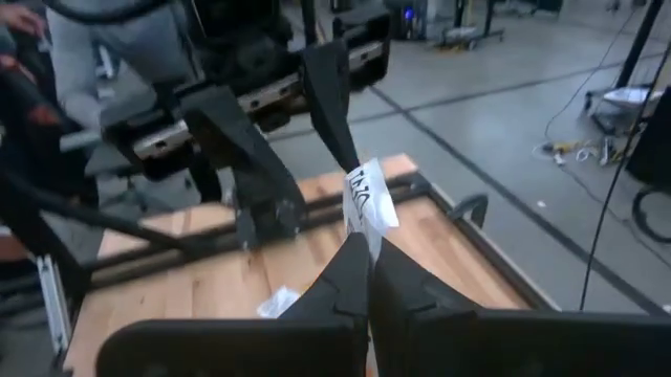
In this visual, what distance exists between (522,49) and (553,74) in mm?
890

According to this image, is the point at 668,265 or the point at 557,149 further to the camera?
the point at 557,149

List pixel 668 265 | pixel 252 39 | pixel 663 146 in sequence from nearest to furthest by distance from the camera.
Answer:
pixel 252 39, pixel 668 265, pixel 663 146

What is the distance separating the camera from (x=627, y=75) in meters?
2.80

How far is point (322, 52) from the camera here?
0.646 ft

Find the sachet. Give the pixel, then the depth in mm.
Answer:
(366, 233), 103 mm

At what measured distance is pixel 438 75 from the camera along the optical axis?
12.362ft

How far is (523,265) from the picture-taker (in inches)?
64.38

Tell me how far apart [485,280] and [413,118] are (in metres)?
2.57

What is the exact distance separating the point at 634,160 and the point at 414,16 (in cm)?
371.7

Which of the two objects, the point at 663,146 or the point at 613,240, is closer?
the point at 613,240

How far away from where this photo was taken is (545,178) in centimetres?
216.9

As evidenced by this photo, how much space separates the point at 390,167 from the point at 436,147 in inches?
72.64

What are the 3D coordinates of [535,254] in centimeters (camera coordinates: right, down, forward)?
(100.8, 31.9, 168.3)

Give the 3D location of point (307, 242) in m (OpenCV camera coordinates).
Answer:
(-0.052, 0.105, 0.697)

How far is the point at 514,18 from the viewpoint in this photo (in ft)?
17.64

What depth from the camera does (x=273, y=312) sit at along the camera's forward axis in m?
0.57

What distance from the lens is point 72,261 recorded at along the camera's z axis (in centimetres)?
59.5
